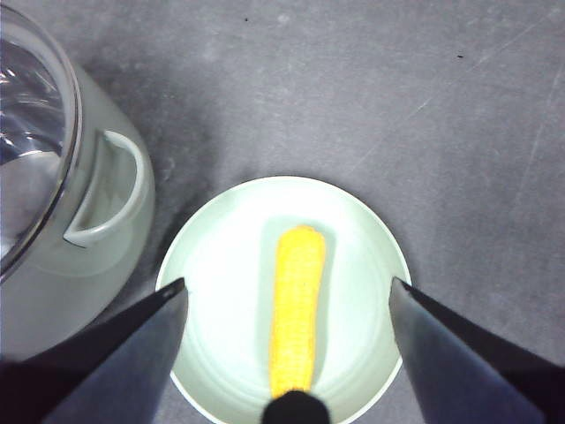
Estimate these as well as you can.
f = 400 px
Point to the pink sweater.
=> There isn't a pink sweater in this view.
From the camera, how far is the corn in centimeters?
=> Somewhere near 28.7 cm.
